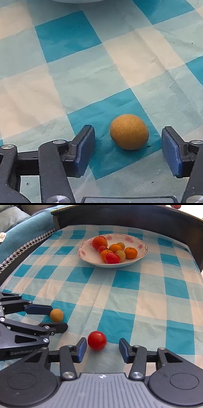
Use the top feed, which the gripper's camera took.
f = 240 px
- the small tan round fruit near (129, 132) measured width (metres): 0.027
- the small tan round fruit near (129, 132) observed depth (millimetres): 147
